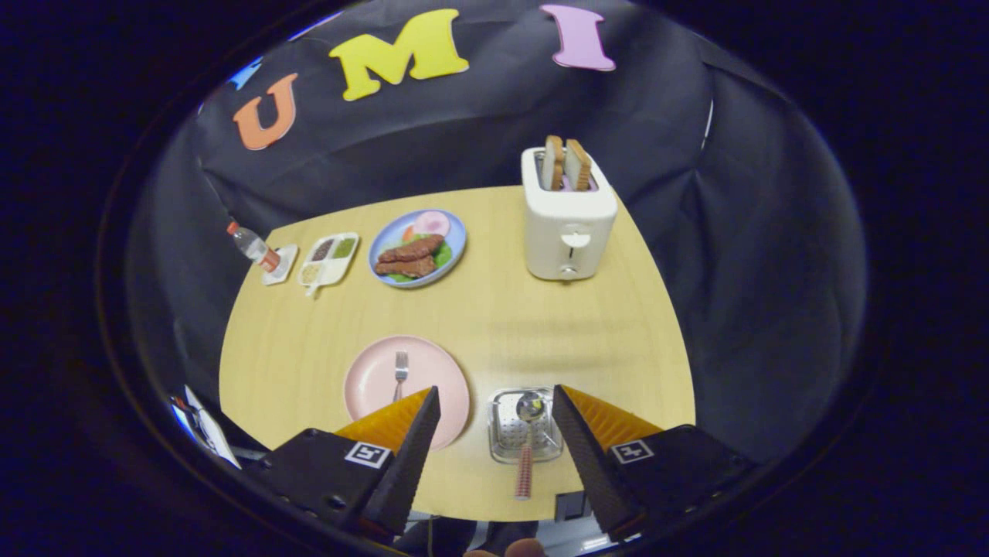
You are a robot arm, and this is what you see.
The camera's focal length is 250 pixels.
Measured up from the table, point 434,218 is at 27 millimetres.
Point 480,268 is 0 millimetres above the table.
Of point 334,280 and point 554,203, point 334,280 is lower.
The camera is 354 millimetres above the table.
